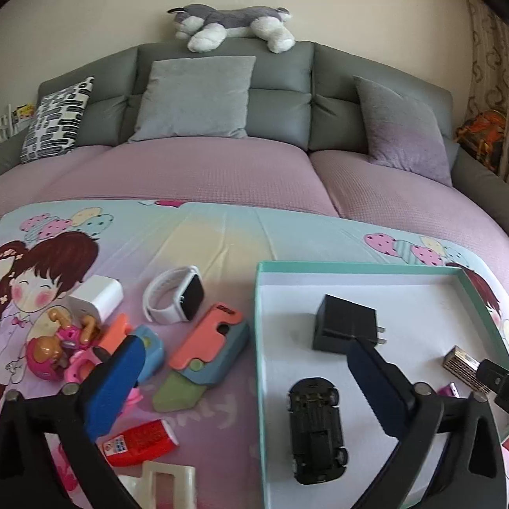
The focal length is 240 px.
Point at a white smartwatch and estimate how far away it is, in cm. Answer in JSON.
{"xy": [190, 301], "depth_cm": 20.7}
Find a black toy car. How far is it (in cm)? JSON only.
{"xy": [320, 456], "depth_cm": 10.7}
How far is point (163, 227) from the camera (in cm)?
31.0
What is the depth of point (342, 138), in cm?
75.7
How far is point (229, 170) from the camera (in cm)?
49.0
